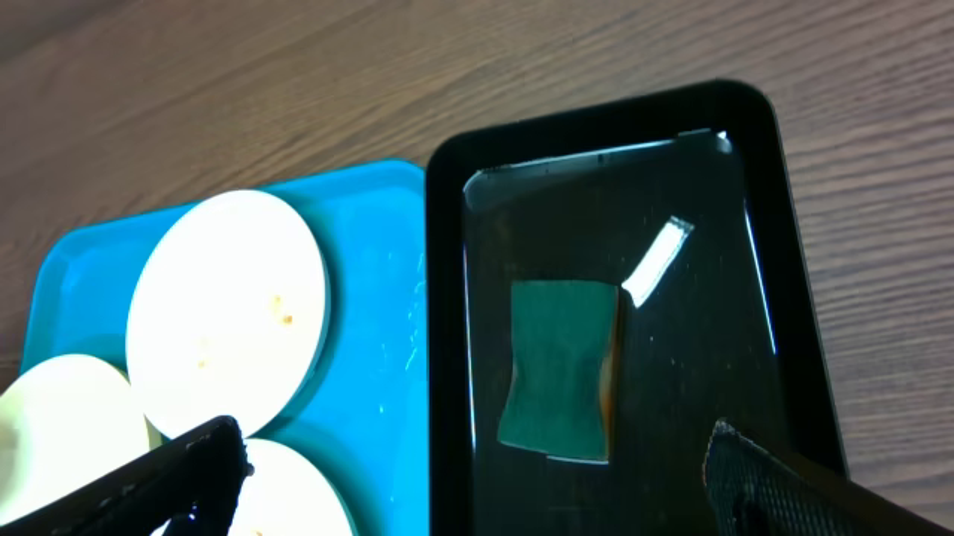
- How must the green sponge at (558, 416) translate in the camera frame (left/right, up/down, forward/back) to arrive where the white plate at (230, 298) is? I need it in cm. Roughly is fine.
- Left 23 centimeters, then up 5 centimeters, then forward 12 centimeters
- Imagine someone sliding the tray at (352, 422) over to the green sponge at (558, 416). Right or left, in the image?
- Right
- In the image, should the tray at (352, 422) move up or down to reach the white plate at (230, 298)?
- Up
